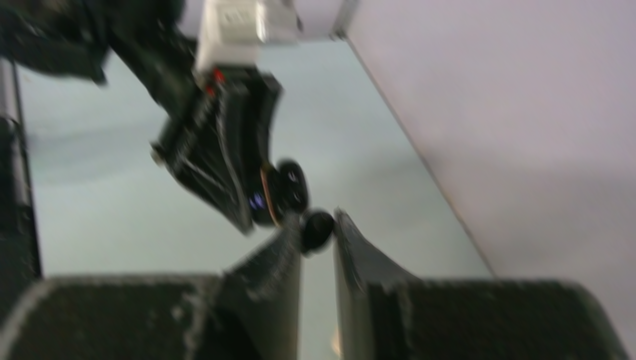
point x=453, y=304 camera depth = 0.033 m
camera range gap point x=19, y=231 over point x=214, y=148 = 0.191 m
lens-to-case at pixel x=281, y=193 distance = 0.266 m
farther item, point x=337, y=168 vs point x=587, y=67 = Point x=337, y=168
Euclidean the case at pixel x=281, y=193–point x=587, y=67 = 0.499 m
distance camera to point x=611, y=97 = 0.450 m
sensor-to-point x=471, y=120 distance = 0.635 m
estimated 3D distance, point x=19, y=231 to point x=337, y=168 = 0.510 m
